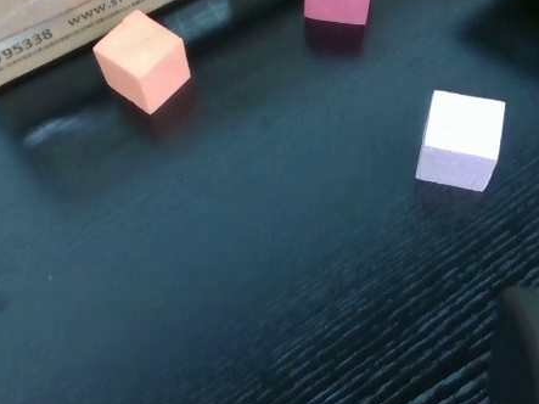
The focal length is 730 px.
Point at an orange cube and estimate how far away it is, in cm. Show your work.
Location: (140, 56)
Edges: (113, 30), (175, 92)
Apparent span = √((175 - 113)² + (92 - 30)²) = 88 px
Actual span ≈ 5.0 cm
Distance = focal length × actual span / apparent span = 730 × 5.0 / 88 = 41.5 cm
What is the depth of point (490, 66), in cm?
43.6
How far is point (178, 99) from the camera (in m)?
0.437
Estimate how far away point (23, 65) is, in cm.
44.2
